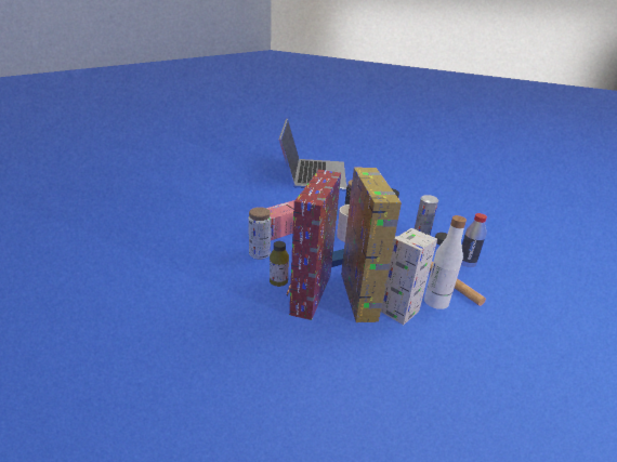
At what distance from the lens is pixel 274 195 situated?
150.1 centimetres

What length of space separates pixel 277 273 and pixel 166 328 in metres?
0.29

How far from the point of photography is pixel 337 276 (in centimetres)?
106.8

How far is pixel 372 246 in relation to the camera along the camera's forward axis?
0.81 meters

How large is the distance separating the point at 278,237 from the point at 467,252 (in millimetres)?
543

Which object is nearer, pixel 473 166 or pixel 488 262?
pixel 488 262

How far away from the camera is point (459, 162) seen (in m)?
1.95

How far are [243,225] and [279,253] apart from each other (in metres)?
0.34

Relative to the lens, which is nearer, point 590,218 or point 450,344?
point 450,344

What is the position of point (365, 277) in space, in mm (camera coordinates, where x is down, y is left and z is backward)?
(99, -120, -852)

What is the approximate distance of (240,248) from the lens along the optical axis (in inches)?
45.81

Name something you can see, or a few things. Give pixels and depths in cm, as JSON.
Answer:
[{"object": "box", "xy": [407, 275], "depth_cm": 86.1}, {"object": "jar", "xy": [259, 233], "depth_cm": 106.9}, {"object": "bottle", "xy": [473, 240], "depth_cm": 110.5}]

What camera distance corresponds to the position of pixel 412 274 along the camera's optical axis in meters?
0.85

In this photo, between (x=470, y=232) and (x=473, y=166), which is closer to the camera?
(x=470, y=232)

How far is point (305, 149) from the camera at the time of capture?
6.537 ft

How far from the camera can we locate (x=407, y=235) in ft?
2.85

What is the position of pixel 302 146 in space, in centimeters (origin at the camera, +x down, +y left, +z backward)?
(-42.4, 3.1, -203.5)

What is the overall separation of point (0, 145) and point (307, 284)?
1756mm
